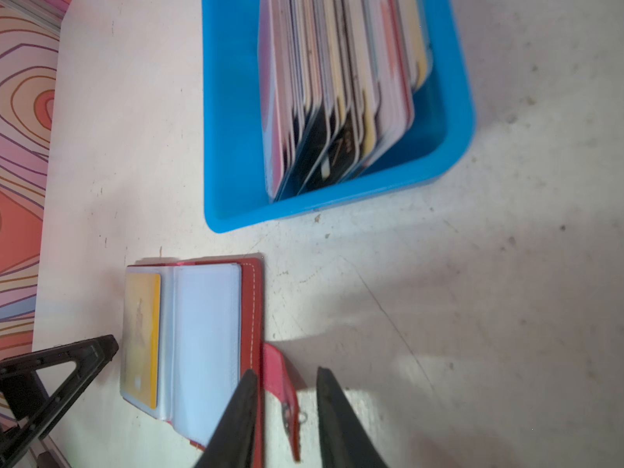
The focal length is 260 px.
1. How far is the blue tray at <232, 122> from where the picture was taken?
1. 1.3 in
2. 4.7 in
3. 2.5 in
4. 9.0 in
2
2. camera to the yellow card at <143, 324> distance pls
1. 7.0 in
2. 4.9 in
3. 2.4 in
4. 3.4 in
1
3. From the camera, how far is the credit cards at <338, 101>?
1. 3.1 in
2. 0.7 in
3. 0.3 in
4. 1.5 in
1
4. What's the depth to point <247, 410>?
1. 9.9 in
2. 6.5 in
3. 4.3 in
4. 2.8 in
4
